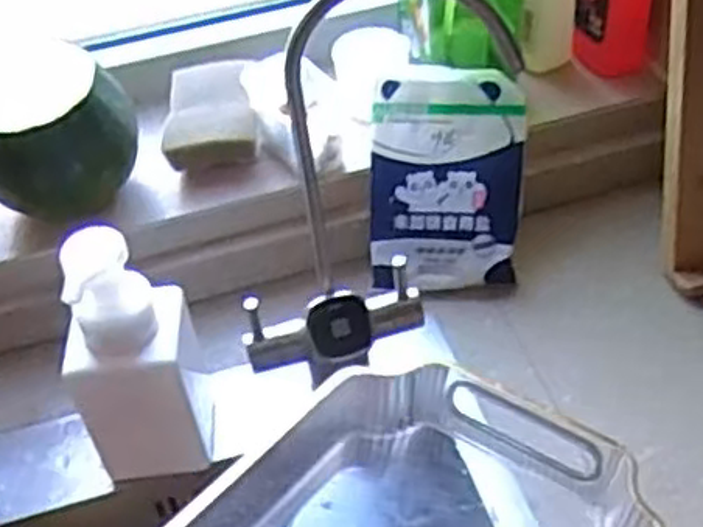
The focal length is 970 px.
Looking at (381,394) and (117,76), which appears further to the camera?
(117,76)

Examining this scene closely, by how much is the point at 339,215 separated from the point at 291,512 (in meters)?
0.274

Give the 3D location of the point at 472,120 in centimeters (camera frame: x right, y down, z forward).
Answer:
(8.8, -10.5, 71.3)

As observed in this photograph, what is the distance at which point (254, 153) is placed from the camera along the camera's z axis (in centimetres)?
73.0

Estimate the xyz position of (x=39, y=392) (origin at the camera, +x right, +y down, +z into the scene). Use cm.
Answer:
(-23.2, 9.6, 72.3)

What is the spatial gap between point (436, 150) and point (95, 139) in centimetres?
24.0

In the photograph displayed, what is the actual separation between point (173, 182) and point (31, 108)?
5.37 inches

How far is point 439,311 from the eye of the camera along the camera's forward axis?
715 millimetres

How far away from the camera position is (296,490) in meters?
0.527

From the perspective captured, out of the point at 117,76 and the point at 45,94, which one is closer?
the point at 45,94

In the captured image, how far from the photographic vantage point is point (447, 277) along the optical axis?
0.718 m

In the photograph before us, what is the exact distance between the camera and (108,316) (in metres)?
0.554

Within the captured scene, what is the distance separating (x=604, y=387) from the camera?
662 millimetres

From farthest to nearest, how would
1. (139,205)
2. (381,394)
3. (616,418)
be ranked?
(139,205) → (616,418) → (381,394)

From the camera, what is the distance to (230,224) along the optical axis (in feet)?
2.393

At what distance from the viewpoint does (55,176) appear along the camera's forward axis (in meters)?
0.655

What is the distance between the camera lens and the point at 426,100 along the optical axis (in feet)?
2.327

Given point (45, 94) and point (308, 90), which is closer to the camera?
point (45, 94)

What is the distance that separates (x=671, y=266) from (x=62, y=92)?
44.4 centimetres

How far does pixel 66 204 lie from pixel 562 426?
363 mm

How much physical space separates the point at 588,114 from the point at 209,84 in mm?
301

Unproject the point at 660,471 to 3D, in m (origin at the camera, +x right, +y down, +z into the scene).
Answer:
(0.193, 0.130, 0.605)

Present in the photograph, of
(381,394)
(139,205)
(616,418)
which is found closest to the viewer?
(381,394)
